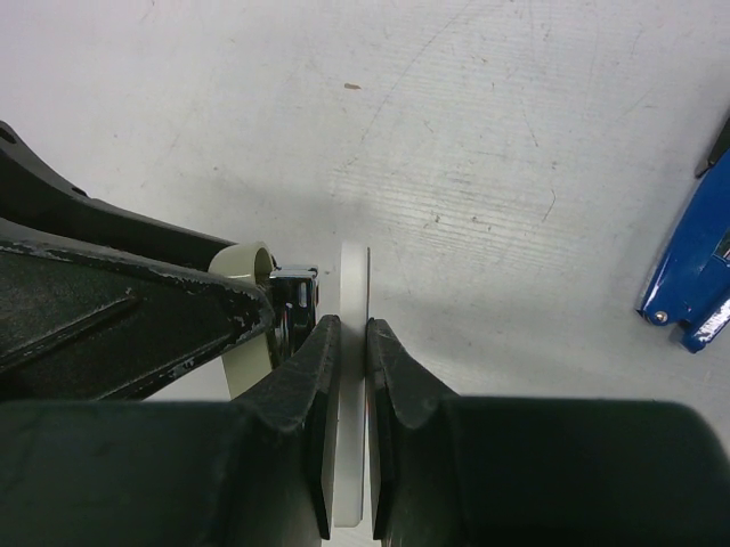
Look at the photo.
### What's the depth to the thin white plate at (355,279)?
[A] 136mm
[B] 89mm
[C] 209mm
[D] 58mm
A

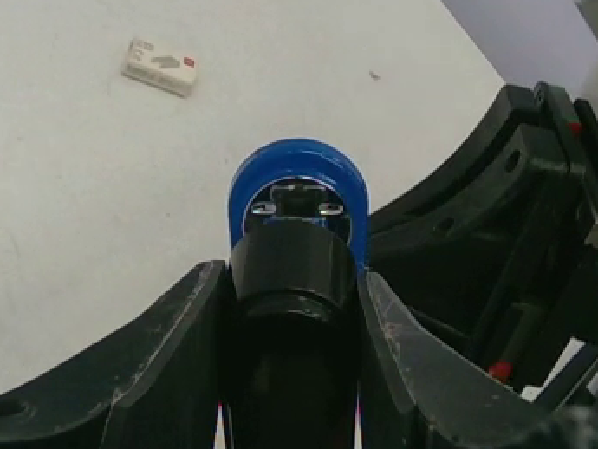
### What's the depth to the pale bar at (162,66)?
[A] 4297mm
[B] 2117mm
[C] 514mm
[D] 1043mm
C

